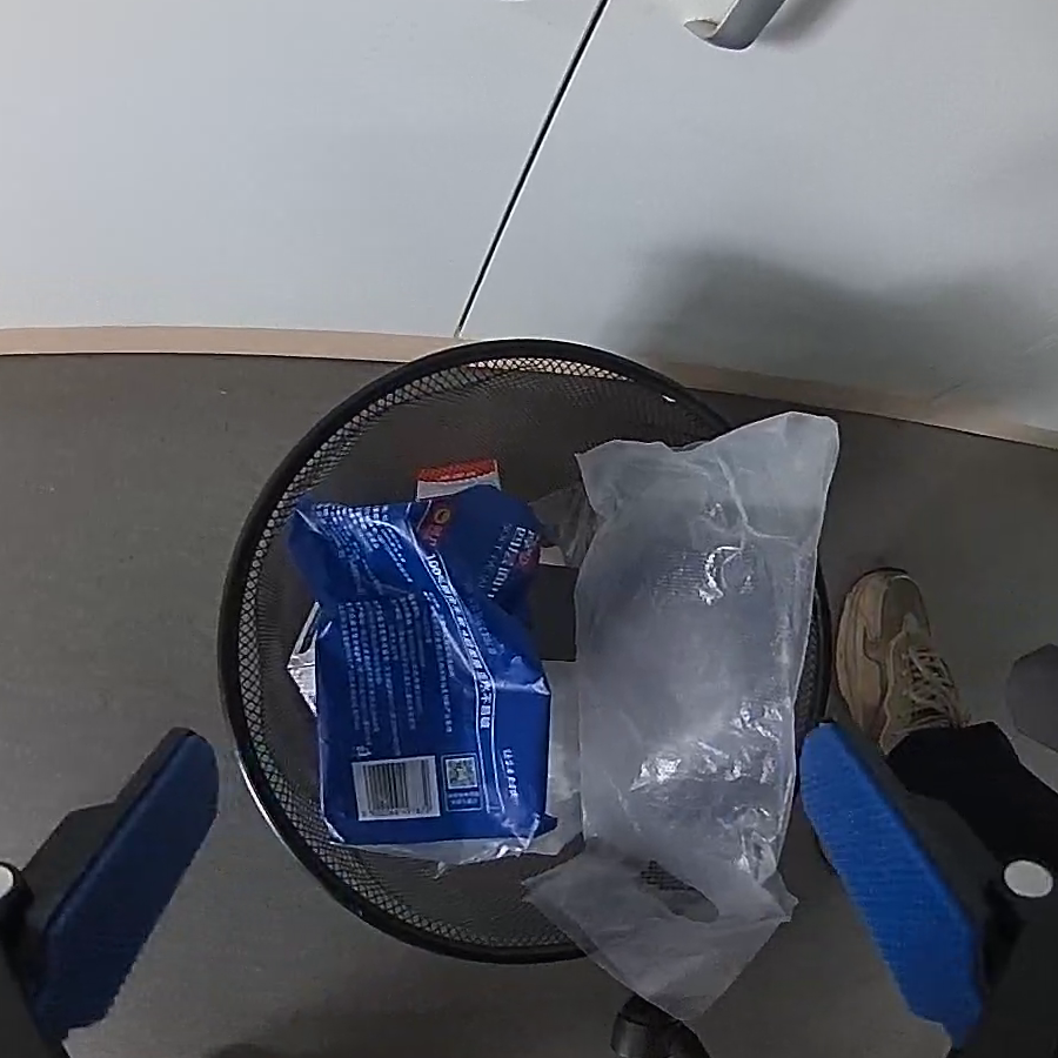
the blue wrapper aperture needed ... 0.076 meters
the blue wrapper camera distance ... 0.243 meters
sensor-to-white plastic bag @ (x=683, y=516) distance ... 0.250 meters
